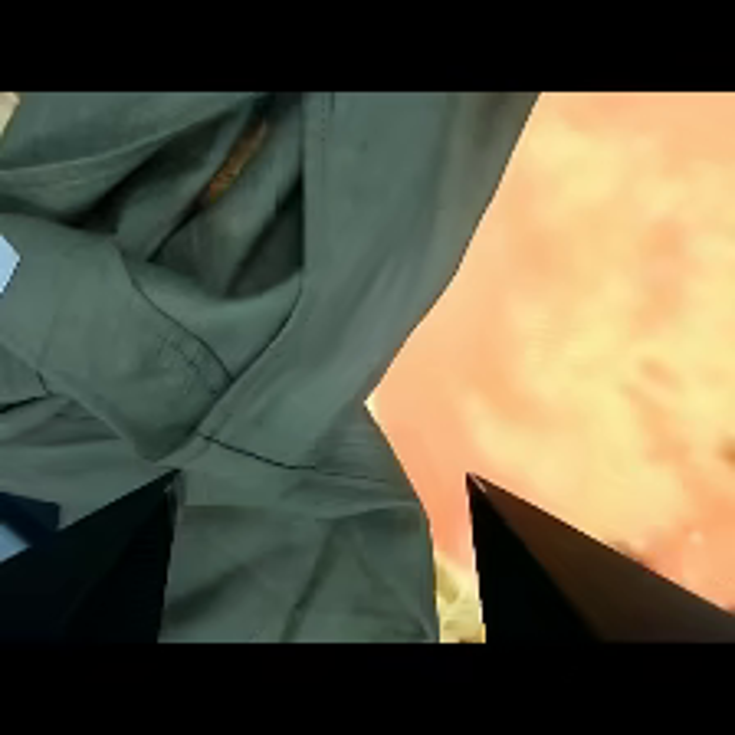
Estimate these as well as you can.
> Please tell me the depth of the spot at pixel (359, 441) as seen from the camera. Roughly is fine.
26 cm or so.
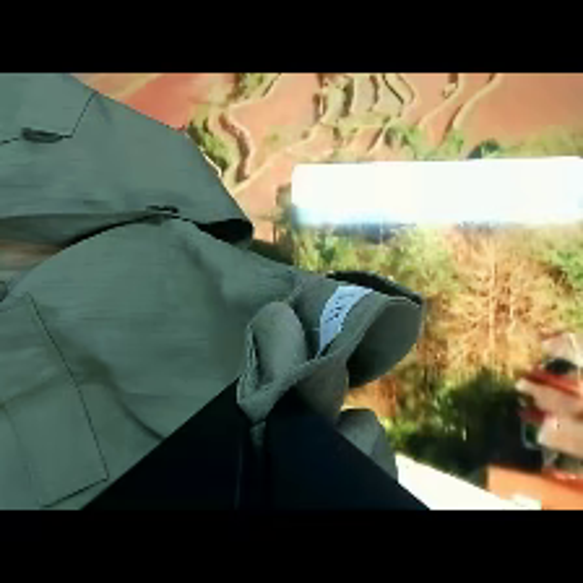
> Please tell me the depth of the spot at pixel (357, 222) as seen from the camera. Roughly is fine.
44 cm or so.
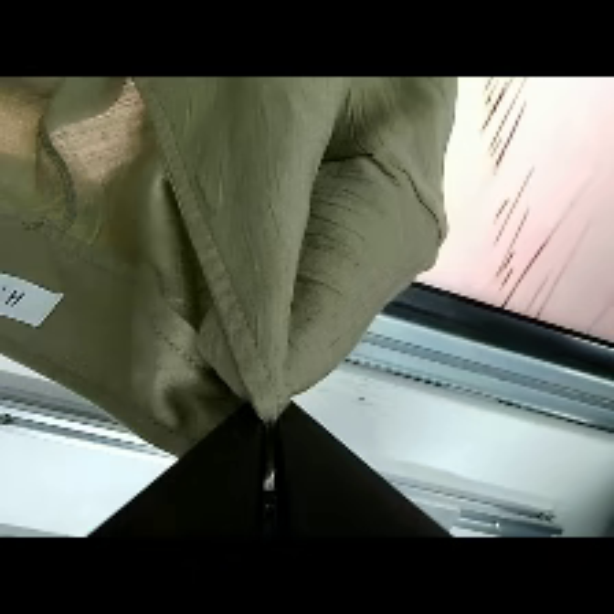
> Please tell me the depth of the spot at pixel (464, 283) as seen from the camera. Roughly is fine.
39 cm or so.
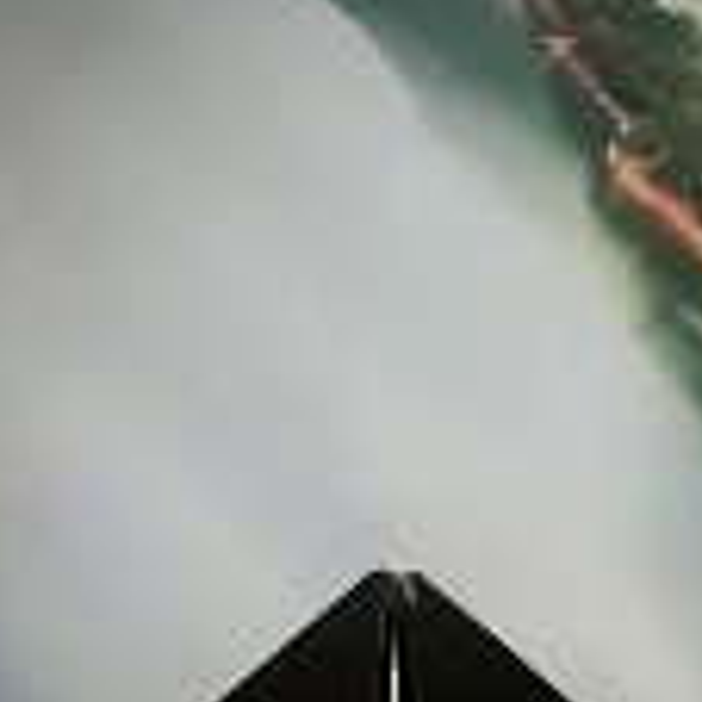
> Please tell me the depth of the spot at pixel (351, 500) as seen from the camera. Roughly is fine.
37 cm or so.
